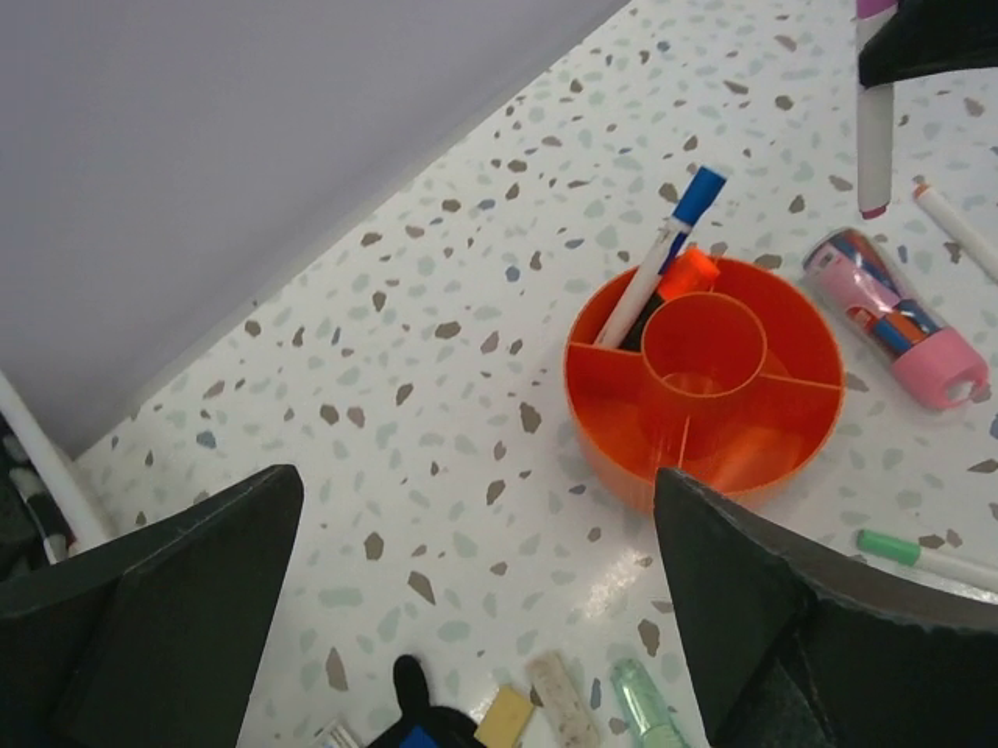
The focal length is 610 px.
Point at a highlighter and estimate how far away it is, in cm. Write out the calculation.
Location: (646, 709)
Opposite edges: (629, 717), (662, 700)
Size in the image = √((662 - 629)² + (717 - 700)²) = 37 px
Actual size ≈ 2.1 cm
Distance from the camera = focal length × actual size / size in the image = 610 × 2.1 / 37 = 34.6 cm
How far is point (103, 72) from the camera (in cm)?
38.2
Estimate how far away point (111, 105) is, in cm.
39.6
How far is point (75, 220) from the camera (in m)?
0.422
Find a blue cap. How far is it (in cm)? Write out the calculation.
Location: (702, 194)
Opposite edges: (684, 222), (713, 172)
Size in the image = √((713 - 684)² + (222 - 172)²) = 58 px
Actual size ≈ 3.0 cm
Distance from the camera = focal length × actual size / size in the image = 610 × 3.0 / 58 = 31.6 cm
